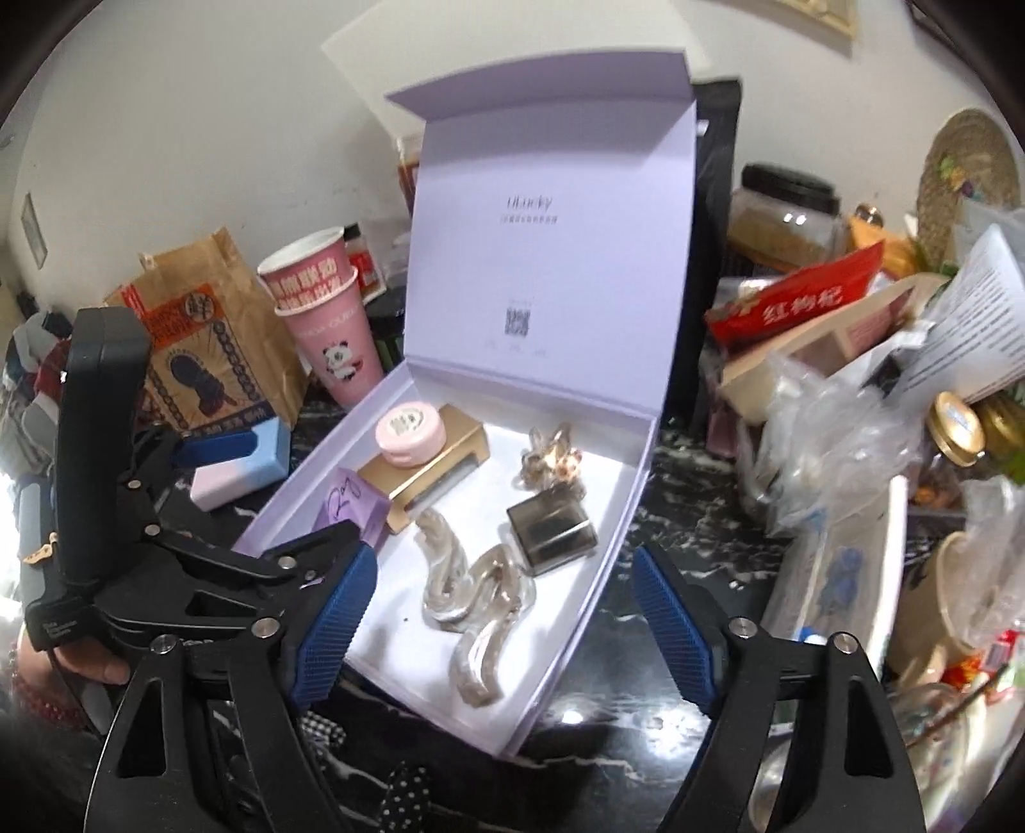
(1) What is the position of the red packet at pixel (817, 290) in millimeters, measured from the camera along the axes x right, y up, z backward?
Solution: (205, 97, -186)
(2) Express the location of the pink round compact relative to the camera as a 3D vector in millimeters, with the axes being x right, y up, z backward.
Solution: (-64, 0, -263)
